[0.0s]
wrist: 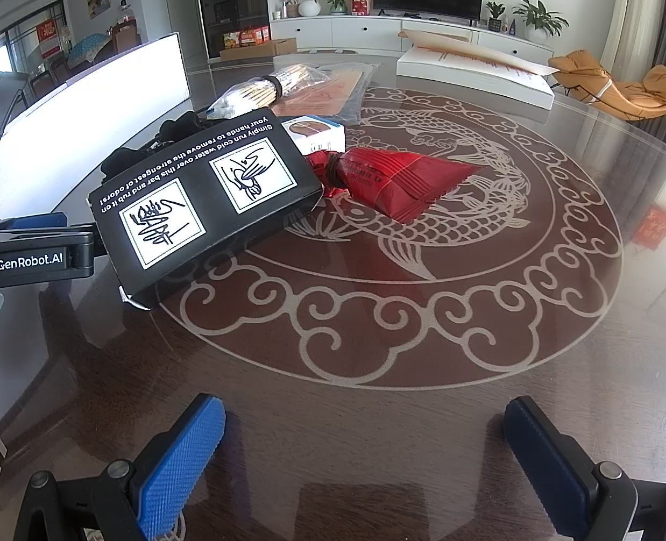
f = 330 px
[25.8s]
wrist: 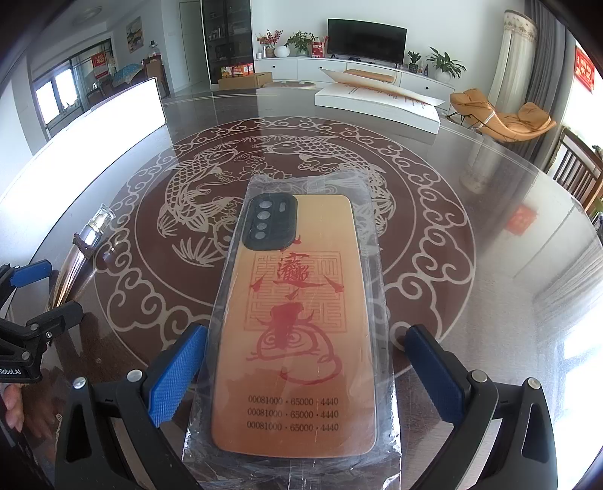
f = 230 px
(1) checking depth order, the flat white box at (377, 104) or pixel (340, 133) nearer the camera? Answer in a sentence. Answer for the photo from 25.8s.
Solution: The nearer one is pixel (340, 133).
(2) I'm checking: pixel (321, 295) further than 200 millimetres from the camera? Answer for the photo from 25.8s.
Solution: No
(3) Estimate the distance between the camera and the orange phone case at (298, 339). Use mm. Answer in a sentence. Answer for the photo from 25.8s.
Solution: I'd say 93 millimetres.
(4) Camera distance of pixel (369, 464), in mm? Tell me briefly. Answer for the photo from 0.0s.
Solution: Close to 90 millimetres.
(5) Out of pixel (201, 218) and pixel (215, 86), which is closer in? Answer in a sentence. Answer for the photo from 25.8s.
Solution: The nearer one is pixel (201, 218).
